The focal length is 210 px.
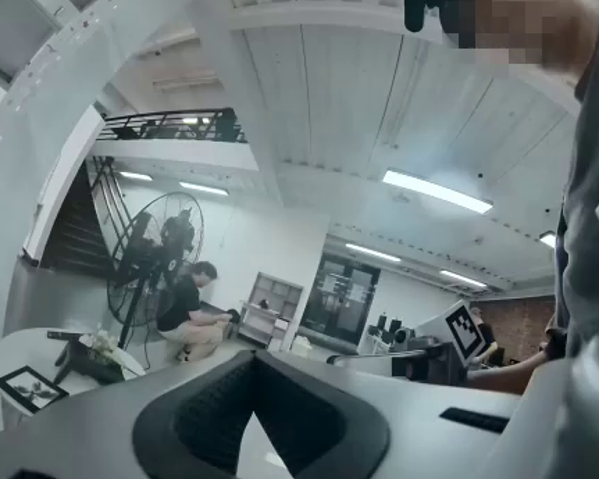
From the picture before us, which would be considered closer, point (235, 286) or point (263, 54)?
point (263, 54)

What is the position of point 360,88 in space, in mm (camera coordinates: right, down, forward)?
(577, -1290, 1622)

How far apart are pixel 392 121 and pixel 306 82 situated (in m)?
0.874

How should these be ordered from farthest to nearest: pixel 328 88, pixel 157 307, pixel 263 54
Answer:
pixel 328 88 > pixel 263 54 > pixel 157 307

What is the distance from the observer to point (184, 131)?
3445 millimetres

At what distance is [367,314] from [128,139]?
6.957 meters

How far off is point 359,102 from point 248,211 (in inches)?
107.25

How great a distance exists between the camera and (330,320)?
510.6 cm

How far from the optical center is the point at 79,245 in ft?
6.696

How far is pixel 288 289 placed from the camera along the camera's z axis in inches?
141.80

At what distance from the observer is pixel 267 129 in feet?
7.521

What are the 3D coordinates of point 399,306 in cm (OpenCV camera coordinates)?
(262.9, 168.1, 526.5)

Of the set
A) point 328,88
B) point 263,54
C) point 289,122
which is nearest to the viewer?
point 263,54

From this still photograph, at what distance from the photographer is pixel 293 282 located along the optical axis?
3.639m

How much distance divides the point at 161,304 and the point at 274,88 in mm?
2116

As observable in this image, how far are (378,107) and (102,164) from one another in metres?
5.222

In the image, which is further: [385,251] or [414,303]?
[414,303]

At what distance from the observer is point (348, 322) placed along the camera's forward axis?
5.146 metres

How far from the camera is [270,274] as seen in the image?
11.937ft

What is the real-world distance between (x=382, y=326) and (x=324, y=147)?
14.928ft

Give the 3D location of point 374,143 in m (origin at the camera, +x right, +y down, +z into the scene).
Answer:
(0.844, -1.033, 2.212)

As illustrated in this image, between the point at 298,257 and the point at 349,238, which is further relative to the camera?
the point at 349,238

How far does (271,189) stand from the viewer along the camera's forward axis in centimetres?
345.8
